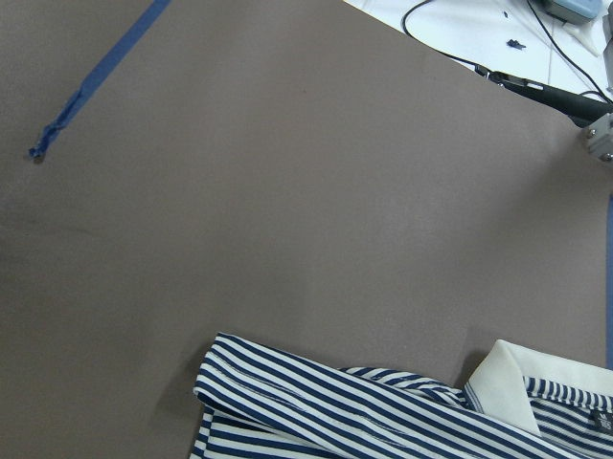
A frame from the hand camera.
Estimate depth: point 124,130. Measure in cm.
27.3
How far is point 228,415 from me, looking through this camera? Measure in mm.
223
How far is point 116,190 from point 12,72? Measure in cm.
10.0
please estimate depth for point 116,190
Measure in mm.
256
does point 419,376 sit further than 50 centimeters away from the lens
no
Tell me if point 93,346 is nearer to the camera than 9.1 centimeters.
no
